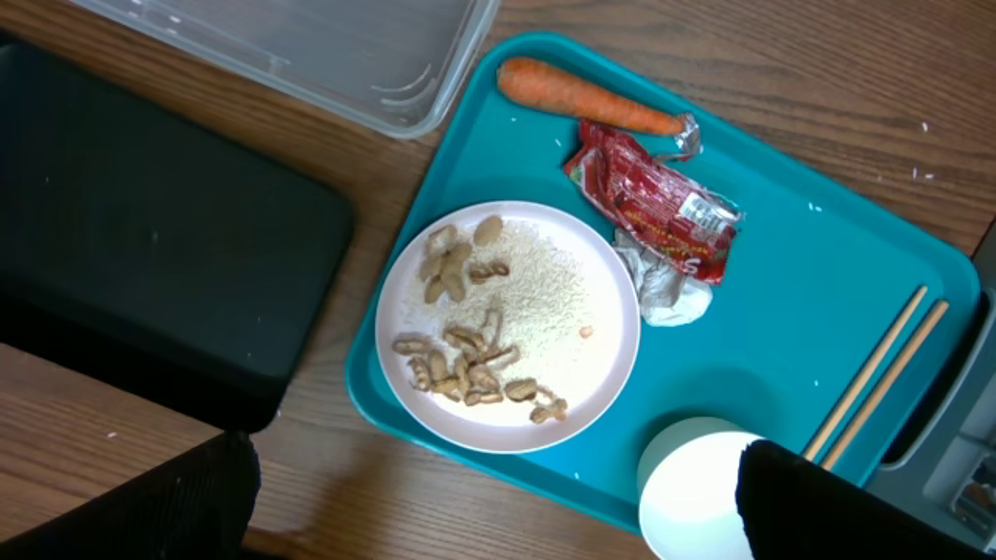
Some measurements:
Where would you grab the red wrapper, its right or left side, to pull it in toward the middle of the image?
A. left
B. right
A. left
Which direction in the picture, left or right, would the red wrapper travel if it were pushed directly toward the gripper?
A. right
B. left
B. left
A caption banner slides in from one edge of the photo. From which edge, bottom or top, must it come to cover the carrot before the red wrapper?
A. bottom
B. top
B. top
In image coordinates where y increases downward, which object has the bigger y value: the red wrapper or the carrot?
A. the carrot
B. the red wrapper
B. the red wrapper
